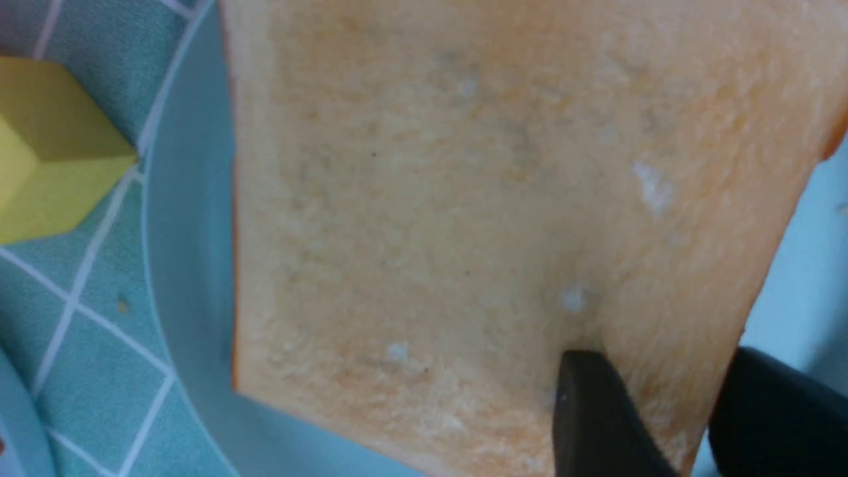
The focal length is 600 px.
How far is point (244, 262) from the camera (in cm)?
11.8
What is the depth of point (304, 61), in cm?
10.6
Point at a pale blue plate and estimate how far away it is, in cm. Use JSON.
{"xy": [185, 232], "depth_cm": 16.4}
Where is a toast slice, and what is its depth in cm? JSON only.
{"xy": [463, 198], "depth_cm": 10.8}
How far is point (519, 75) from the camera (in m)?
0.100
